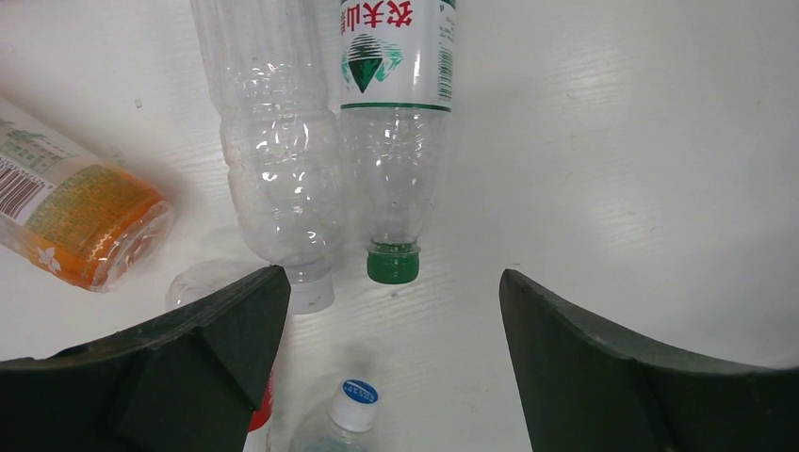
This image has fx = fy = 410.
On the screen, to get to the barcode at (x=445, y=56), which vertical direction does the green cap at (x=392, y=261) need to take? Up.
Taking the bottle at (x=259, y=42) as reference, does the barcode lie to the right or left of it in the picture? Right.
if the gripper stays where it is, does the white cap at (x=353, y=404) have to go left to line up with it? Reply YES or NO. NO.
